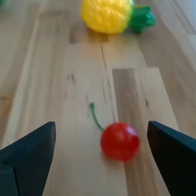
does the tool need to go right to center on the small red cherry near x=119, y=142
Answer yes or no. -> yes
